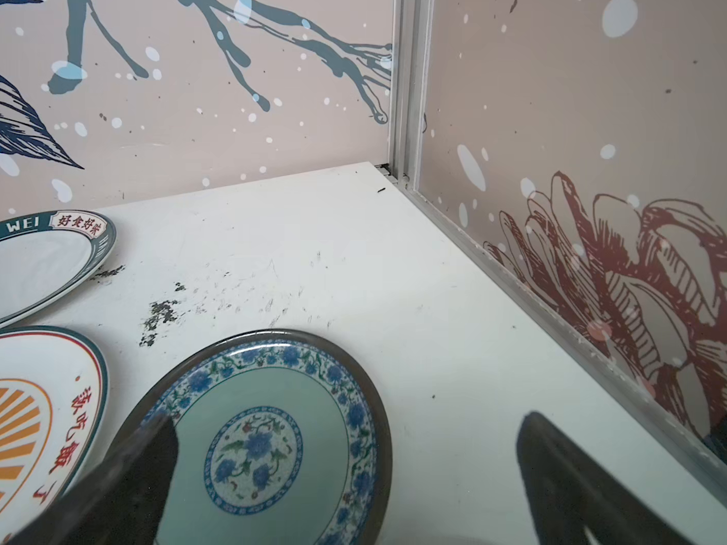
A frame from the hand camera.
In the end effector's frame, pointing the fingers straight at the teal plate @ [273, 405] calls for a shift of 0.046 meters left and 0.103 meters down.
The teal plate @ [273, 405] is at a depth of 0.219 meters.
